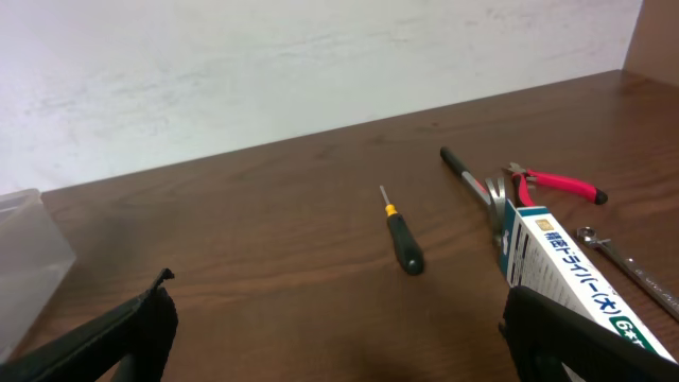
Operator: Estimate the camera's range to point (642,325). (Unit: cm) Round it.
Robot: about 17 centimetres
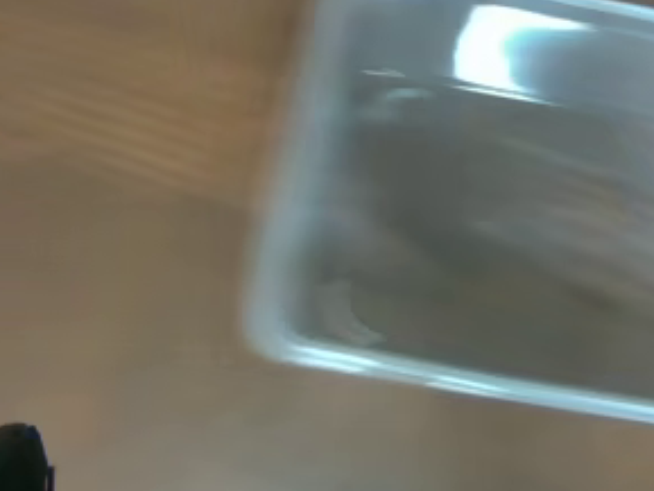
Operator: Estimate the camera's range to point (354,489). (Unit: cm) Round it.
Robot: about 38 centimetres
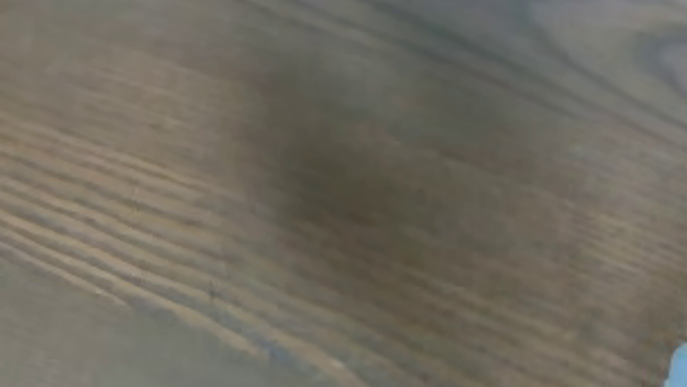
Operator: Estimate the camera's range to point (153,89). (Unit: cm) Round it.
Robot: about 43 centimetres
